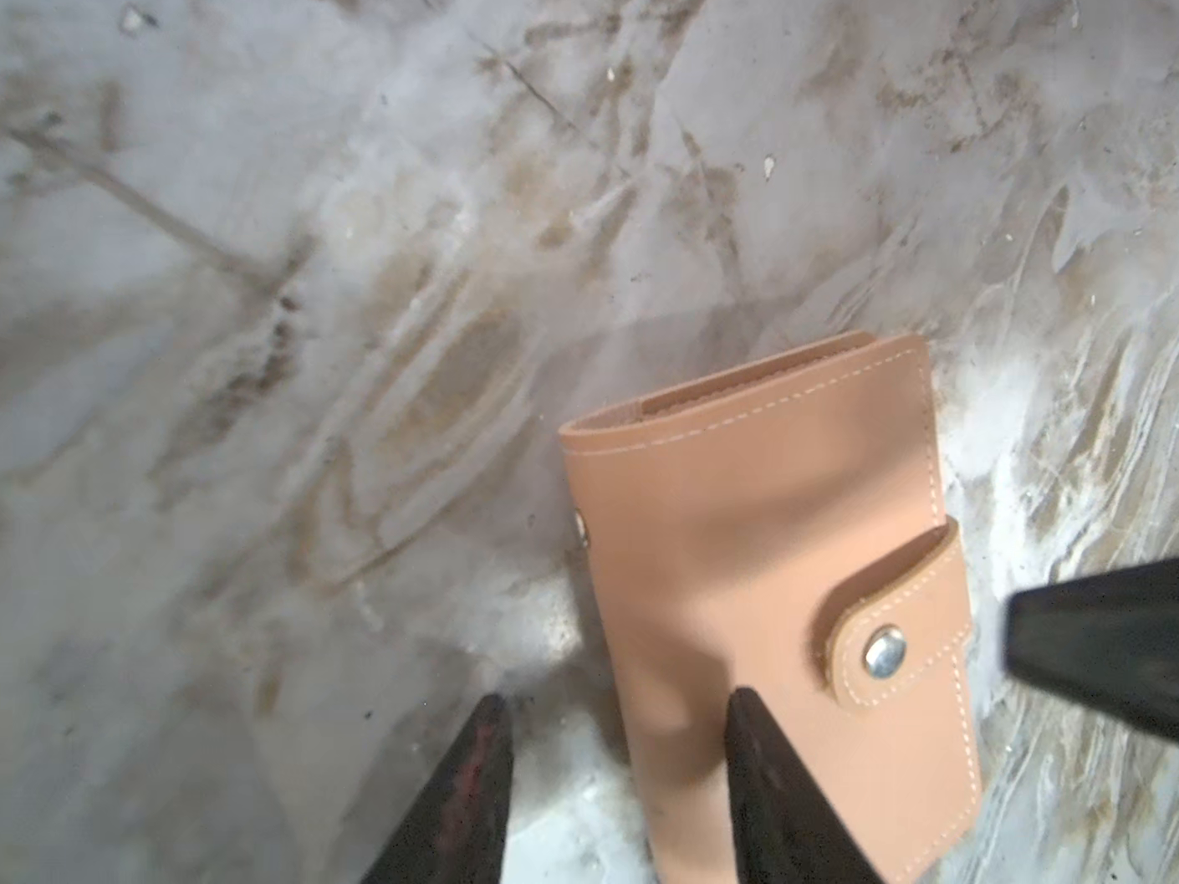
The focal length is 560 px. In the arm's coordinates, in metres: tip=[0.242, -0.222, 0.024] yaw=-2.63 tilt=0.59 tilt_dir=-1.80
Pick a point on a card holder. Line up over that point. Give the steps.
Card holder: at (737, 506)
Going straight down, the gripper lands at: (618, 722)
Gap right in the image ≈ 0.016 m
Gap up in the image ≈ 0.036 m
Image right, in the arm's axes = (cos(yaw), sin(yaw)) = (cos(-2.63), sin(-2.63)) = (-0.872, -0.490)
Image up, in the arm's axes = (-sin(yaw), cos(yaw)) = (0.490, -0.872)
Move = gap right × image right + gap up × image up = 0.016 × (-0.872, -0.490) + 0.036 × (0.490, -0.872) = (0.004, -0.039) m
Goal = tip + move = (0.242, -0.222) + (0.004, -0.039) = (0.246, -0.261) m
Distance to move = √(0.004² + (-0.039)²) = 0.039 m
Lined up to begin with (within 0.02 m)? 0.039 ≥ 0.02, so no
